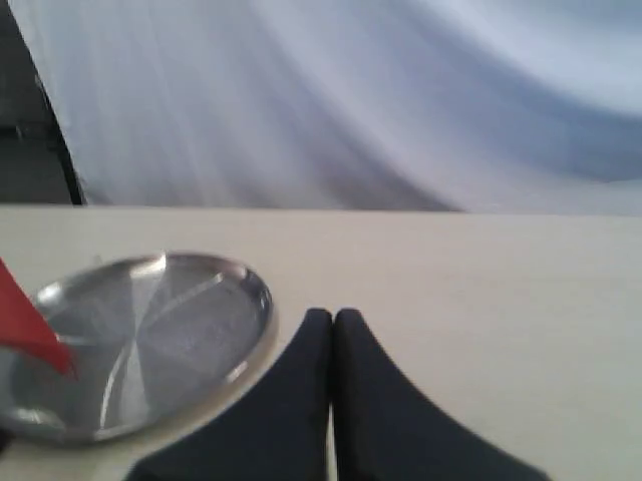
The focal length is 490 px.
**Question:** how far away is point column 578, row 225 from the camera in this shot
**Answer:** ~25.3 inches

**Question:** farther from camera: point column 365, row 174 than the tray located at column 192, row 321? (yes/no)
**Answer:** yes

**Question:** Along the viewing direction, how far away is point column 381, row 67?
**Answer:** ~41.3 inches

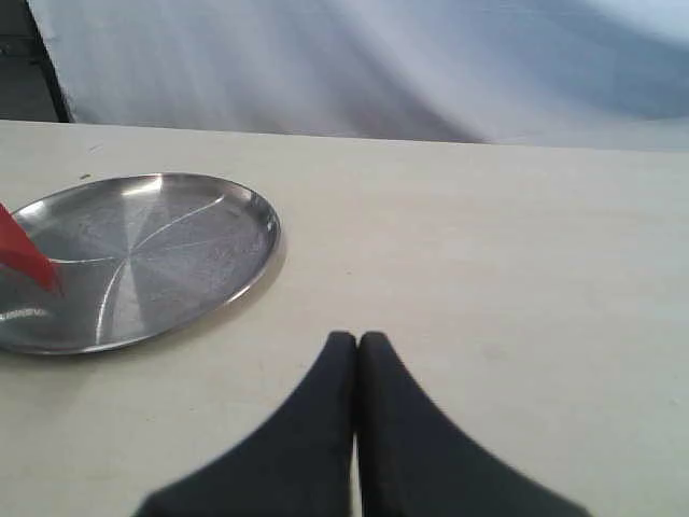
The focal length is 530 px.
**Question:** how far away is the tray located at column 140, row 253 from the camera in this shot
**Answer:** ~18.3 inches

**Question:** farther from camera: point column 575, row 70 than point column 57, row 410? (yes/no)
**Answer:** yes

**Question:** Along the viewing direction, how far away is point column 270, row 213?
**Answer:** ~19.5 inches

